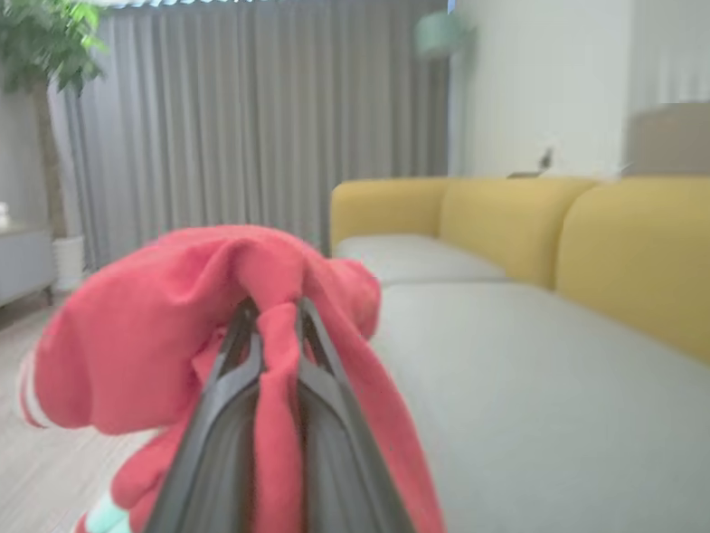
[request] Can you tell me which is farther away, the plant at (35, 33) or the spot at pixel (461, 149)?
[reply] the spot at pixel (461, 149)
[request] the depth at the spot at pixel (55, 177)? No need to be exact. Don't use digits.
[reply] two hundred fifty-five centimetres
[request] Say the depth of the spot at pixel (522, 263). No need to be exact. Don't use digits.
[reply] one hundred sixty-eight centimetres
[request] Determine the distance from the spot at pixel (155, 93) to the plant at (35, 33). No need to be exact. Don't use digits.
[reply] ninety-nine centimetres
